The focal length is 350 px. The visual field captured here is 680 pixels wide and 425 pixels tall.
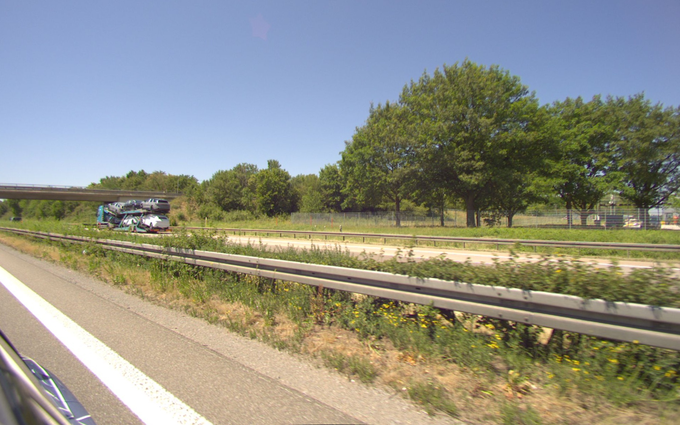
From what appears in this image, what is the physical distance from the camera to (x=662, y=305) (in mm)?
2559

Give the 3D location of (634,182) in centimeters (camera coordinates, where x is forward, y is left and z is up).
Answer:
(3852, -3264, 305)

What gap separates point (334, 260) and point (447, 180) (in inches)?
1183

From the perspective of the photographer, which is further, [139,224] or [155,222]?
[139,224]

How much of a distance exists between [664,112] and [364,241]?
38.7 meters

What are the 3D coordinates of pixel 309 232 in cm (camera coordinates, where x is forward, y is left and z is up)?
(3760, 266, -220)

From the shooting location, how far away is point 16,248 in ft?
56.6

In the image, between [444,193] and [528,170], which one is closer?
[528,170]

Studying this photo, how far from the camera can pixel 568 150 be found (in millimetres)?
37857

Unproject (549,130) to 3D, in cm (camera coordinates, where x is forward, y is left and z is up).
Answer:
(3602, -2189, 801)

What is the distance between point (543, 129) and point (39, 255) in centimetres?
4072

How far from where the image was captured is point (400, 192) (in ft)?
139

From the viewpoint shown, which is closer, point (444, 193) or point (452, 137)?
point (452, 137)

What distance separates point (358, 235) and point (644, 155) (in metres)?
32.6

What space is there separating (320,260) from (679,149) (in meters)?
45.3

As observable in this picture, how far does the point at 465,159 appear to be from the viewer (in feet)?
105

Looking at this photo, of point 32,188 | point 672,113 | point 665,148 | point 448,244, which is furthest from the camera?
point 32,188

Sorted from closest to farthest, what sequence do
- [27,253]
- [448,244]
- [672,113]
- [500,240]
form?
[27,253], [500,240], [448,244], [672,113]

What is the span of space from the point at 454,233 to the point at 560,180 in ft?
50.3

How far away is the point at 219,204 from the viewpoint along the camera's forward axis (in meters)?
75.7

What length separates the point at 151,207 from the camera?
40.6m

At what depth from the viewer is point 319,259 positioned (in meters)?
13.8

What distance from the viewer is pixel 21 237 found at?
22.4 m
